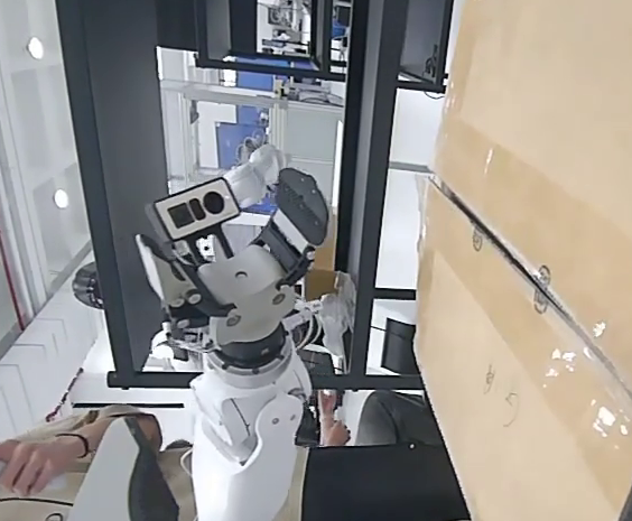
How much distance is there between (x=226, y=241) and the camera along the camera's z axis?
46.4 cm

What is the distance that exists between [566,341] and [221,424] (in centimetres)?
40.9

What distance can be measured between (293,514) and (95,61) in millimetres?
599

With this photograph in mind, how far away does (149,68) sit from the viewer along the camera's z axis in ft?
2.862

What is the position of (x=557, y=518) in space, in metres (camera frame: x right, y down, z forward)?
(0.073, 0.080, 0.148)

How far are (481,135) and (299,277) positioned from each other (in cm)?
21.0

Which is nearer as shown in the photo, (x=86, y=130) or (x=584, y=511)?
(x=584, y=511)

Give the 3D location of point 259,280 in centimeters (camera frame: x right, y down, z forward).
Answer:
(-4.2, 1.9, 41.8)

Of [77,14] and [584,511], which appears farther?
[77,14]

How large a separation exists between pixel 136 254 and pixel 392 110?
1.288ft

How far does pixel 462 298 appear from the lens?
0.248m

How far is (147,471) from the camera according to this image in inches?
4.14

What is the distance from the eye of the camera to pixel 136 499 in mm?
97

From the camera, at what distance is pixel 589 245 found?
0.471 ft

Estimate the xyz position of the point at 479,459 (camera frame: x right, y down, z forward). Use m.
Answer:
(0.068, 0.087, 0.217)

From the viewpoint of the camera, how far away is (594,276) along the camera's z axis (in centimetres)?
13.9

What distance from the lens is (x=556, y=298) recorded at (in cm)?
16.1

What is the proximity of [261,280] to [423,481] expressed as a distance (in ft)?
1.654

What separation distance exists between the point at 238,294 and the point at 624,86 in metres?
0.317

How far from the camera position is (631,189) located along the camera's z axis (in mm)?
126
